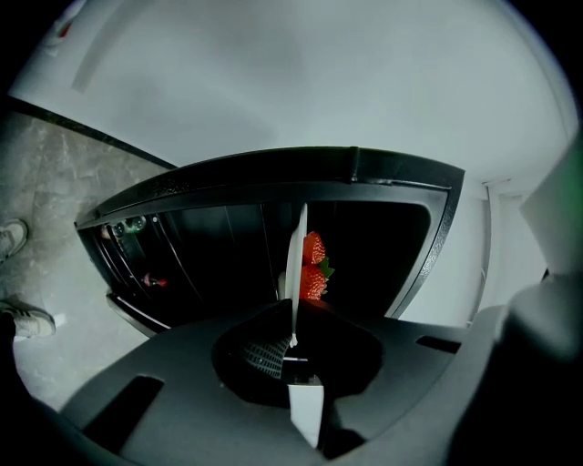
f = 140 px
[request] Would pixel <352, 165> be more than 3 cm from the camera in this shot? Return a boolean.
[reply] True
[request] Work out whether pixel <376, 165> or pixel <342, 116> is the more distant one.
[reply] Pixel <342, 116>.
[request] Estimate depth: pixel <289, 128>.
[reply] 49.0 cm.
[request] Give me the range from the camera to pixel <342, 141>.
[reply] 55.5 cm.
[request] Of the two, pixel <363, 150> and pixel <304, 106>, which one is farther back?
[reply] Pixel <304, 106>.
[request] If I drew a straight line from pixel <342, 141> to pixel <376, 165>, how long would it be?
[reply] 63.6 cm.
